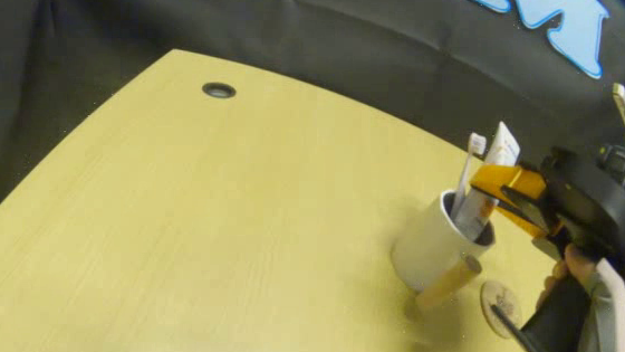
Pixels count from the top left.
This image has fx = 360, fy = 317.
Query: I'm trying to figure out if pixel (x=57, y=297) or the cup at (x=434, y=246) is closer to the camera. Which?
Result: pixel (x=57, y=297)
Query: Next: depth of pixel (x=344, y=9) minus depth of pixel (x=140, y=279). Measure in mm. Number only.
Result: 412
Query: Tell me the distance from the viewpoint to pixel (x=146, y=134). Measure in mm. Number only.
Result: 475
Query: Report the depth value at pixel (x=73, y=227). Measure in mm. Number only.
Result: 319
Query: At what distance from the camera does pixel (x=136, y=162) appear, in mm? Number only.
Result: 425
Query: Is pixel (x=171, y=113) out past 1000 mm from the camera?
Result: No
